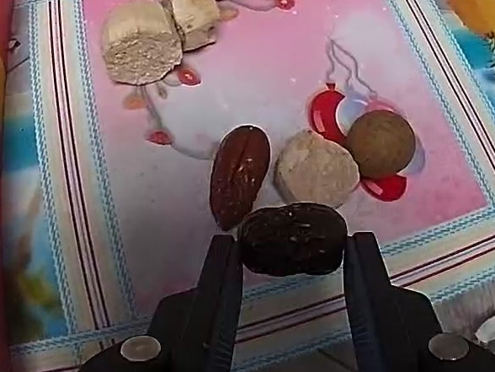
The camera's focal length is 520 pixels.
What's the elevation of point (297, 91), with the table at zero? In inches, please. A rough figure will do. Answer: 0 in
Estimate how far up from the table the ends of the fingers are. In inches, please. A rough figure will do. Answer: 1 in
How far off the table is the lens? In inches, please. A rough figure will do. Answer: 6 in
